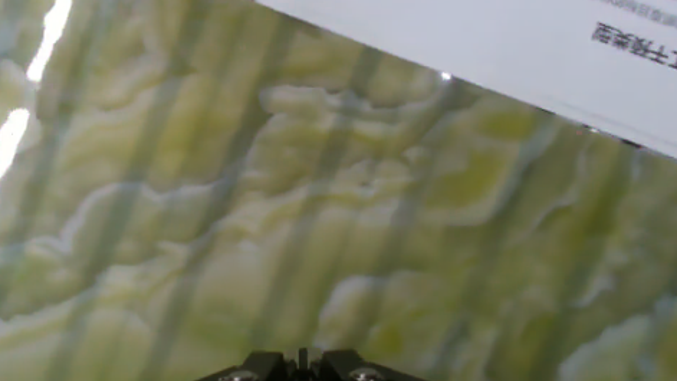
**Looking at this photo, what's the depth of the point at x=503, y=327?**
28.7 cm.

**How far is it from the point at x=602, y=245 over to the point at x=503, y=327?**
5.5 cm.

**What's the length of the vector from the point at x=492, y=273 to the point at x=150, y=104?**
16.9 cm.

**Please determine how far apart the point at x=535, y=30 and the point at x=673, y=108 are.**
6.7 cm.

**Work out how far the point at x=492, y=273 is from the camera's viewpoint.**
28.7 cm.

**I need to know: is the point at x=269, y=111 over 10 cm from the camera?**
Yes.

